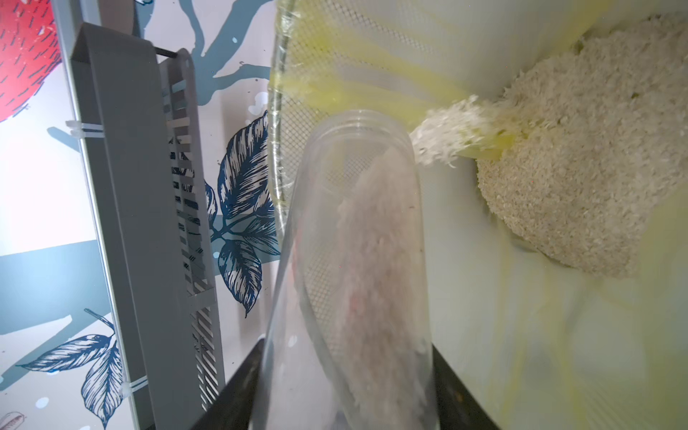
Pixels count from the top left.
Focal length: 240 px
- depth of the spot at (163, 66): 0.191 m
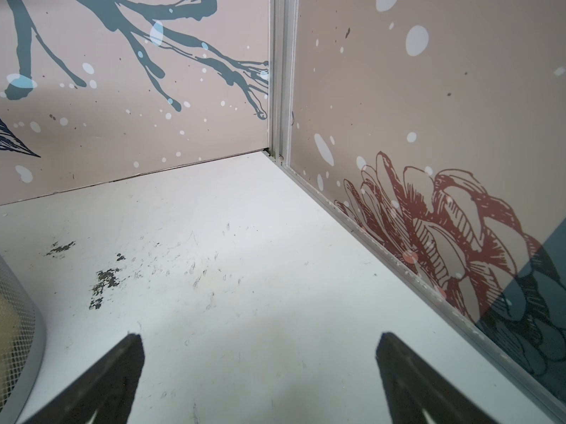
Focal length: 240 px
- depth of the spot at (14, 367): 0.151 m
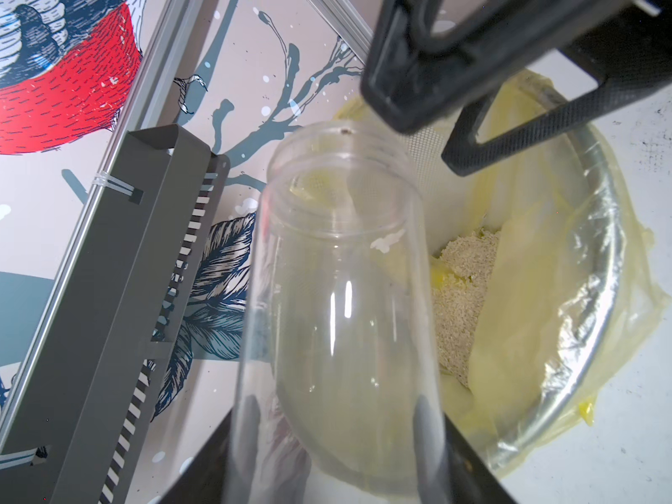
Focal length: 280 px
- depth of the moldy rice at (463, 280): 0.381 m
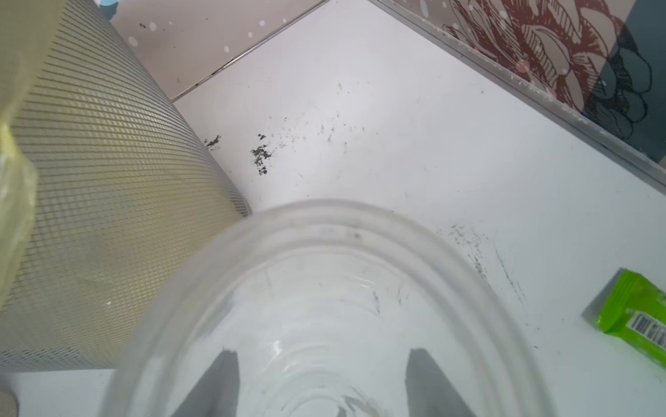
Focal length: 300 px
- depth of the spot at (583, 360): 0.238 m
